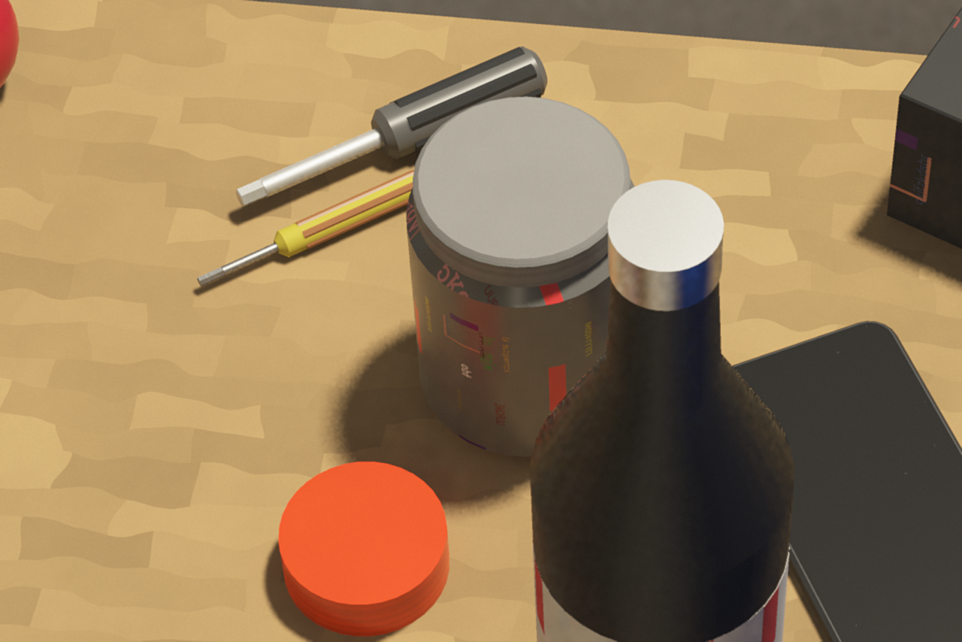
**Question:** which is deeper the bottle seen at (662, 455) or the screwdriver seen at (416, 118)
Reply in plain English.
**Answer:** Of the pair the bottle seen at (662, 455) and the screwdriver seen at (416, 118), the one farther out is the screwdriver.

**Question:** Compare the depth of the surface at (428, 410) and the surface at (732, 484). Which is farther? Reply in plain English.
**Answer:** Of the surface at (428, 410) and the surface at (732, 484), the one with the larger depth is the surface at (428, 410).

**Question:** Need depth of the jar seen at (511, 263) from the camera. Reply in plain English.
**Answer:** The jar seen at (511, 263) sits 42.1 in from the camera.

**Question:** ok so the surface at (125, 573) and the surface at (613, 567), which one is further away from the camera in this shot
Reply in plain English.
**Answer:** Checking the surface at (125, 573) against the surface at (613, 567), the farther from the camera turns out to be the surface at (125, 573).

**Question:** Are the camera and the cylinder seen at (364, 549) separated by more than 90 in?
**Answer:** nope

